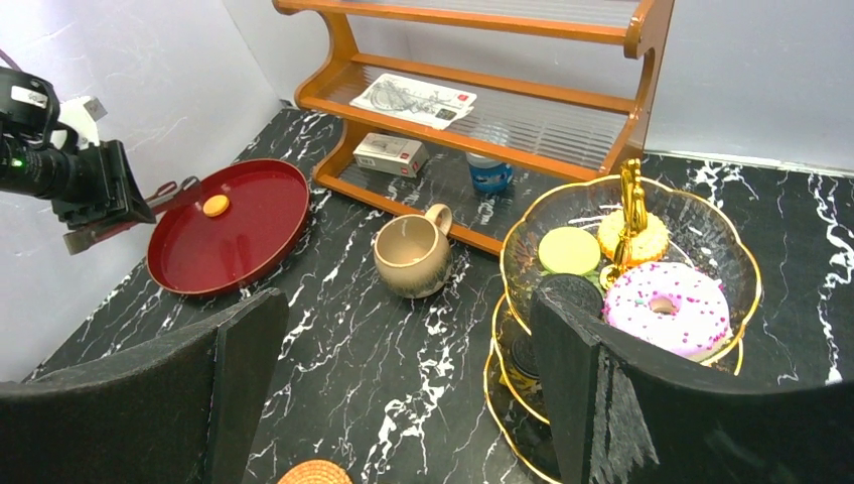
[INFO] the wooden rack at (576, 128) ahead of fingertips along the gripper's pointing direction: 35.5 cm
[INFO] the pink donut distance from lens: 27.1 cm
[INFO] end effector to the tan mug axial: 30.2 cm
[INFO] the pink donut sideways correction: right by 15.8 cm
